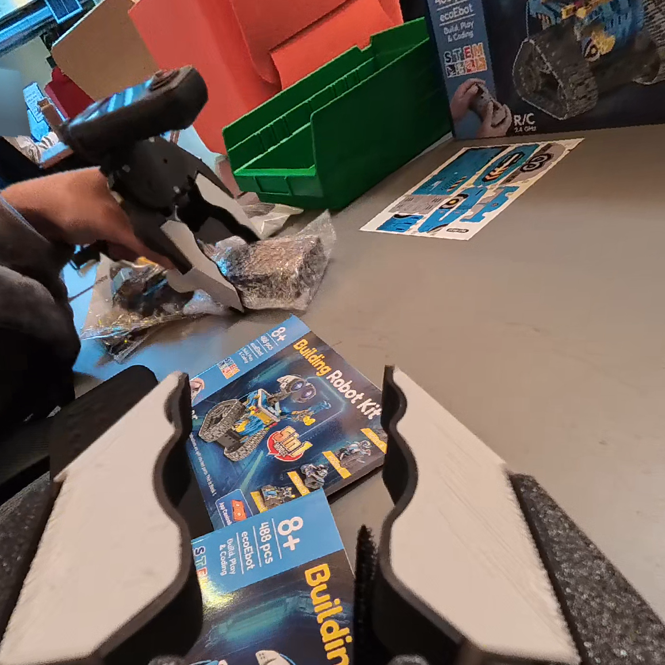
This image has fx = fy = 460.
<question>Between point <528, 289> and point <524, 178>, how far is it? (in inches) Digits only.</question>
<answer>6.9</answer>
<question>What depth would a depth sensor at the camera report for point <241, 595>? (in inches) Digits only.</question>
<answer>7.1</answer>
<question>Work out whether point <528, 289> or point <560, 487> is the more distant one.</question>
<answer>point <528, 289></answer>
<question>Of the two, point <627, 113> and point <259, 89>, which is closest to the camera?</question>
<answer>point <627, 113></answer>
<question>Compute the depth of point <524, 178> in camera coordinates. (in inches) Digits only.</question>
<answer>18.3</answer>
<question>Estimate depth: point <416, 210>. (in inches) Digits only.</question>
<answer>19.5</answer>
